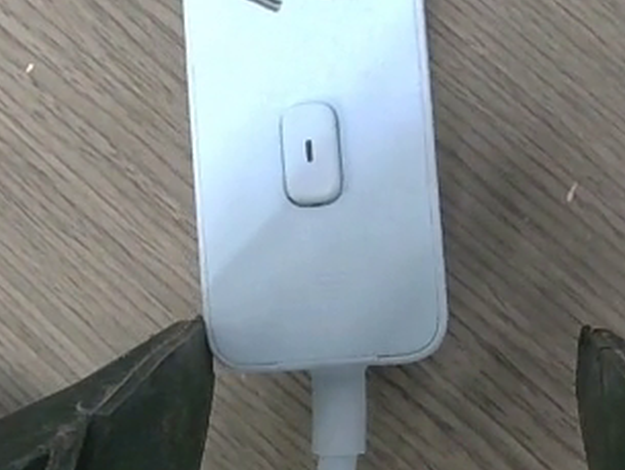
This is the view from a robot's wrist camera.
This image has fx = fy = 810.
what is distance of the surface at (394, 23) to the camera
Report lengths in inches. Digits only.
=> 6
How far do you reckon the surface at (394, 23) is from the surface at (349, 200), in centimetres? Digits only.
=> 3
